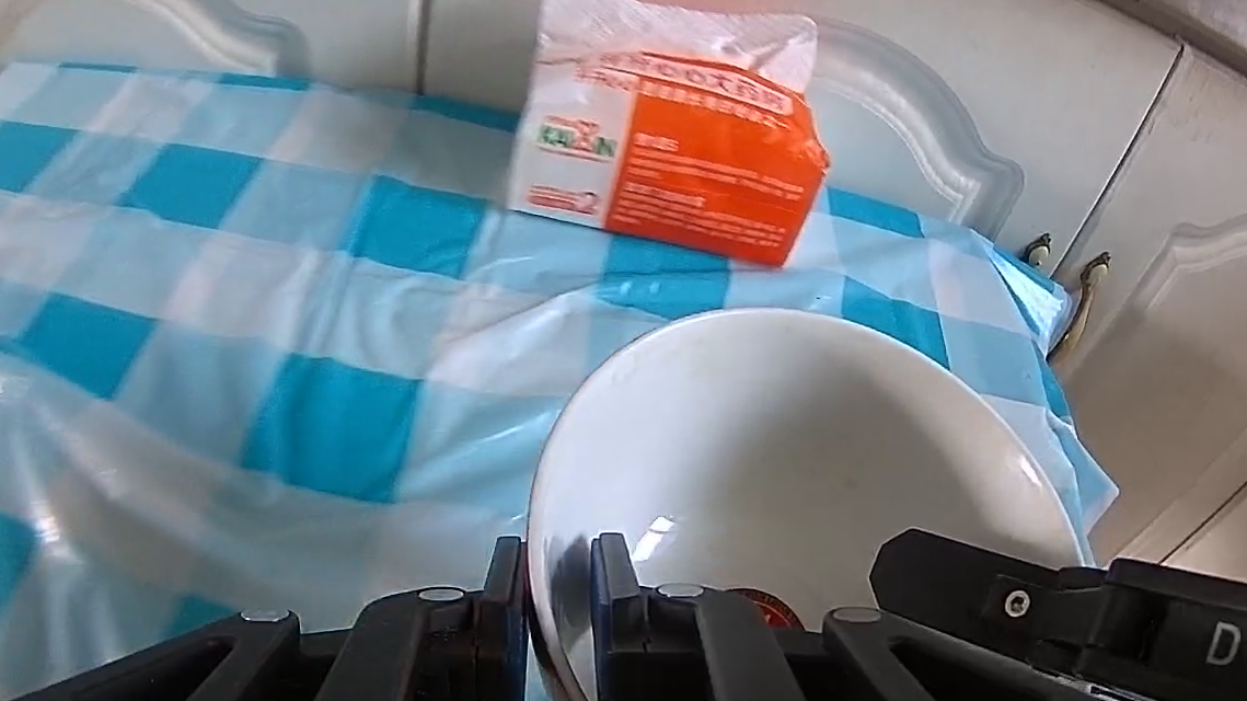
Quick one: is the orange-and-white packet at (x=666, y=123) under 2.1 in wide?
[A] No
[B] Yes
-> [A] No
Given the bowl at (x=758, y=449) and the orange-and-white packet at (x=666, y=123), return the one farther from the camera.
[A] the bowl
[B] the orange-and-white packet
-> [B] the orange-and-white packet
